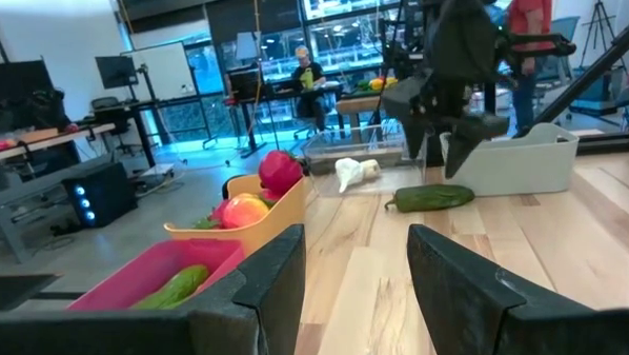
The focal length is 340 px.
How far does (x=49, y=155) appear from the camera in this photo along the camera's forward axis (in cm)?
359.2

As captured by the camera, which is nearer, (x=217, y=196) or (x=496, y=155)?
(x=496, y=155)

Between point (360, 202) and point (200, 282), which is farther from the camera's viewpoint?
point (360, 202)

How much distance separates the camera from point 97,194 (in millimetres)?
3367

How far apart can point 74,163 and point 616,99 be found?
5785 mm

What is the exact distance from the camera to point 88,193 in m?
3.31

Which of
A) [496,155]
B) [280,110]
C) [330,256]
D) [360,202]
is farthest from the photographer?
[280,110]

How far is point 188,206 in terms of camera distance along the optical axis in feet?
11.34

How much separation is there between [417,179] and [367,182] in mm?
98

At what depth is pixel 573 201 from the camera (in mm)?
476

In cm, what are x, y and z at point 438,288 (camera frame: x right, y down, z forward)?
(3.0, 2.7, 8.2)

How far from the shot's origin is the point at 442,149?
701 millimetres

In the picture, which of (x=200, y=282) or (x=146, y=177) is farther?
(x=146, y=177)

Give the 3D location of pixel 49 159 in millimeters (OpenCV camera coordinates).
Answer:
(-2740, -185, 3587)

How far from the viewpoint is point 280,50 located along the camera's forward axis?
406.4cm

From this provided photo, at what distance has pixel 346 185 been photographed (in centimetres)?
67.2

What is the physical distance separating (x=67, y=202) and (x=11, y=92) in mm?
1134

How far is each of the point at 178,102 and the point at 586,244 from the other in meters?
4.63

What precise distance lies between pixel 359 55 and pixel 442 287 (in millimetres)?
4104

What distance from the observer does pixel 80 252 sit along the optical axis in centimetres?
289.3

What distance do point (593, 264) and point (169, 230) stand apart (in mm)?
489

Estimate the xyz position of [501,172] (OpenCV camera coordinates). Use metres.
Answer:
(0.292, -0.008, 0.520)

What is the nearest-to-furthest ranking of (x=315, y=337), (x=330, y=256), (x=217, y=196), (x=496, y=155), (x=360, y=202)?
(x=315, y=337)
(x=330, y=256)
(x=496, y=155)
(x=360, y=202)
(x=217, y=196)
